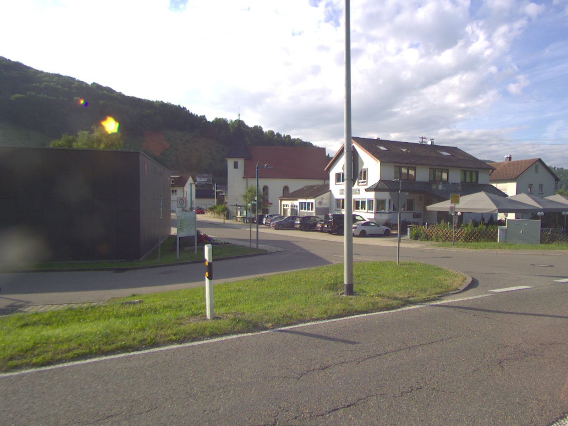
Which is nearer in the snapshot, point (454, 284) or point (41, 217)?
point (454, 284)

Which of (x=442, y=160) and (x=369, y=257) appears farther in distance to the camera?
(x=442, y=160)

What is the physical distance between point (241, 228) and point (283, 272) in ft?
89.8

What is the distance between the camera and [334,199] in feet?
142

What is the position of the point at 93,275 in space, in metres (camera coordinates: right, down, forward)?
(-7.52, 2.39, 14.03)

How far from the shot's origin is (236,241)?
23.8 meters

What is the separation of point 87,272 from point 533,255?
19.3m

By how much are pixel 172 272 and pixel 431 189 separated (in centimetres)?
2941

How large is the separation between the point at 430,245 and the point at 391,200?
37.5 ft

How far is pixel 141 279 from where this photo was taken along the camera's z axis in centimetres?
1311

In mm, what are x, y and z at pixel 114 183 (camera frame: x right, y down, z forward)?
(-8998, -1511, 18809)

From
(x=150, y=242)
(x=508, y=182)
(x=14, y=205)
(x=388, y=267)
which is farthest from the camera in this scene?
(x=508, y=182)

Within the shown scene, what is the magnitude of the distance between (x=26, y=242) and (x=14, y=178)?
315 cm

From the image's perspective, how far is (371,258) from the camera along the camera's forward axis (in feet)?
42.8

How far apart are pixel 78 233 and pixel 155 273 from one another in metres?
7.31

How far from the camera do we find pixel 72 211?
18.5 metres

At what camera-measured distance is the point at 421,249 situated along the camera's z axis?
1830 centimetres

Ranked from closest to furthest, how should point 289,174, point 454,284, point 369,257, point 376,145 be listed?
point 454,284 → point 369,257 → point 376,145 → point 289,174

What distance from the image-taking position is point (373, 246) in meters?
20.7

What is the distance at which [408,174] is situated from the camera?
126 ft

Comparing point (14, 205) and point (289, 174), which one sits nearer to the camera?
point (14, 205)

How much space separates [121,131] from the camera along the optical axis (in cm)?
5716

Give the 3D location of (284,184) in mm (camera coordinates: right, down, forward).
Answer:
(218, -5350, 67877)
